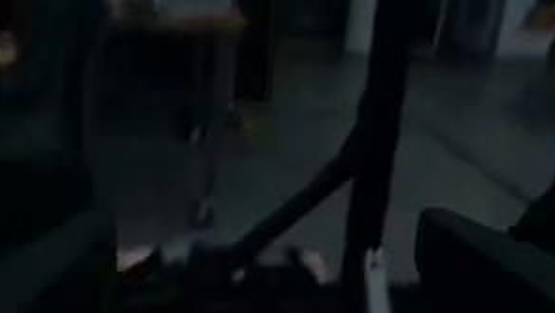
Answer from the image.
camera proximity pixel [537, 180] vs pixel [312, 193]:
Pixel [312, 193].
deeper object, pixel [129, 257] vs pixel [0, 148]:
Pixel [129, 257].
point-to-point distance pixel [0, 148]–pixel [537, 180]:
405.2 cm.
